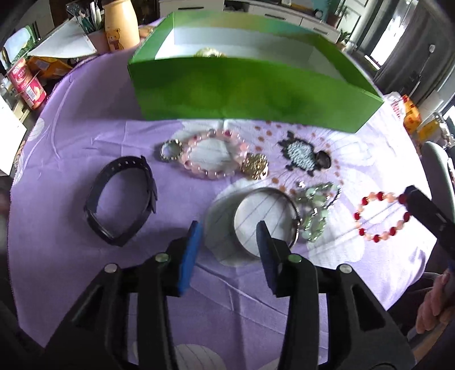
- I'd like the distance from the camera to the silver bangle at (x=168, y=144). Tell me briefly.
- About 15.3 centimeters from the camera.
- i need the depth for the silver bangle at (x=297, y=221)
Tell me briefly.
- 14.1 centimeters from the camera.
